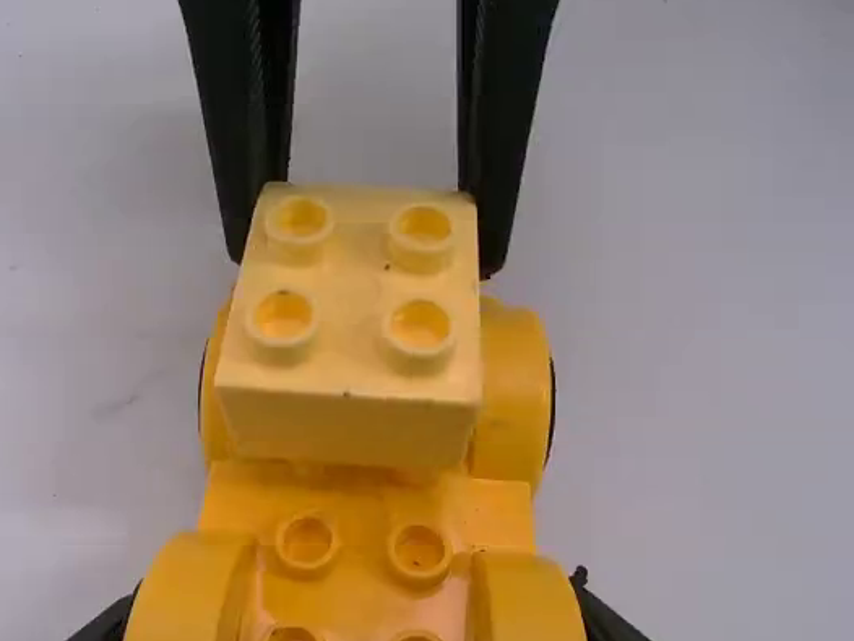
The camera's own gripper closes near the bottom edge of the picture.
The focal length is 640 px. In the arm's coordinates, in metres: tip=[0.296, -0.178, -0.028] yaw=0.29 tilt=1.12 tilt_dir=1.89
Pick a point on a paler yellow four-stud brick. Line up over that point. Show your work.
Paler yellow four-stud brick: at (351, 429)
Going straight down, the gripper lands at: (351, 625)
Error right in the image ≈ 0.002 m
Error up in the image ≈ 0.016 m
Image right, in the arm's axes = (cos(yaw), sin(yaw)) = (cos(0.29), sin(0.29)) = (0.958, 0.286)
Image up, in the arm's axes = (-sin(yaw), cos(yaw)) = (-0.286, 0.958)
Move = error right · image right + error up · image up = 0.002 · (0.958, 0.286) + 0.016 · (-0.286, 0.958) = (-0.003, 0.016) m
Target = tip + move = (0.296, -0.178) + (-0.003, 0.016) = (0.293, -0.162) m
Distance to move = √((-0.003)² + 0.016²) = 0.016 m
Lined up before moving (within 0.02 m)? 0.016 < 0.02, so yes
